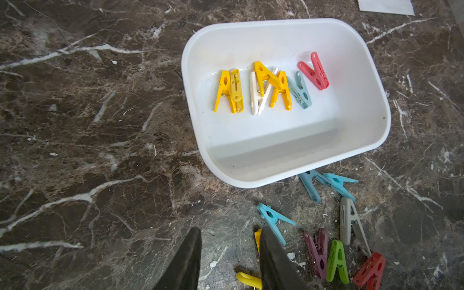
Question: Ignore everything else; how wide is the white storage box? Give it in cm. Digits only.
Answer: 16.1

Question: What's the range from the camera to the yellow clothespin @ (264, 75)? Give it in cm. Digits only.
Answer: 22.4

Question: How far back from the lens is the white storage box? Give it in cm. Digits only.
Answer: 22.3

